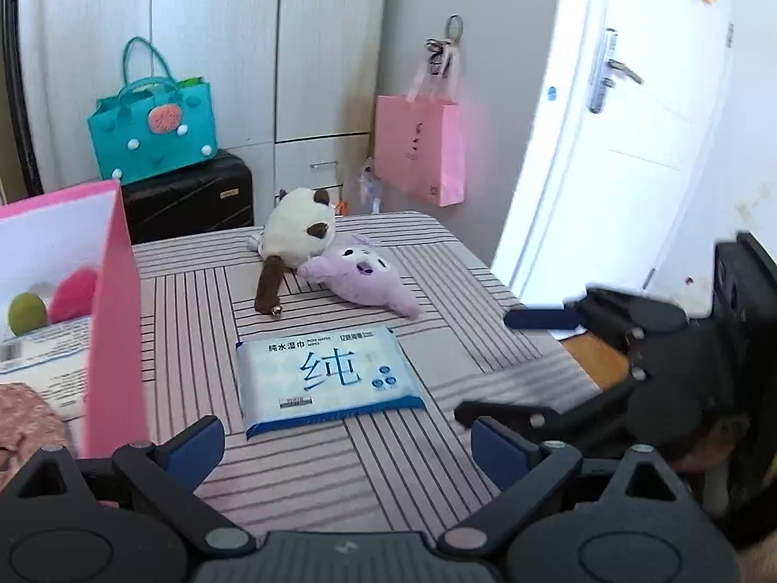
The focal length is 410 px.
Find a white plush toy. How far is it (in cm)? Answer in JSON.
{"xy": [300, 227], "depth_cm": 36.2}
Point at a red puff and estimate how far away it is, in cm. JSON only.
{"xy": [73, 296], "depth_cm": 29.1}
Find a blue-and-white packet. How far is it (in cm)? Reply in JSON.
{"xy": [297, 380], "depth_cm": 28.0}
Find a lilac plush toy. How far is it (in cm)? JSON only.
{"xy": [352, 271], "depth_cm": 34.5}
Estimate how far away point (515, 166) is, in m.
0.786
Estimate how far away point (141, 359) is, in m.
0.294
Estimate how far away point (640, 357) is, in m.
0.174
